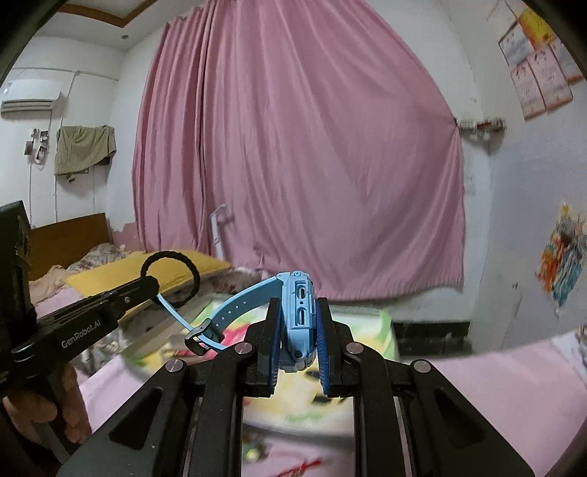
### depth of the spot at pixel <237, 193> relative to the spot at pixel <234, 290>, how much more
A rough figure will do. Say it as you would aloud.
Forty-five centimetres

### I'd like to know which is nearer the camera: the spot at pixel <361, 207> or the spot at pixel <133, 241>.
The spot at pixel <361, 207>

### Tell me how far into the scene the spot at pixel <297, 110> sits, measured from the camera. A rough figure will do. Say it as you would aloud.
One hundred thirteen centimetres

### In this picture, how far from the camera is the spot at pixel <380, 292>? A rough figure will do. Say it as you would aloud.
One hundred twenty-five centimetres

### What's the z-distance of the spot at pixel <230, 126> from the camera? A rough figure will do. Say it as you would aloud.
One hundred twenty-nine centimetres

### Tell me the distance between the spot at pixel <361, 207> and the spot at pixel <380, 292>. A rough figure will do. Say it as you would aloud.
Fifty-one centimetres

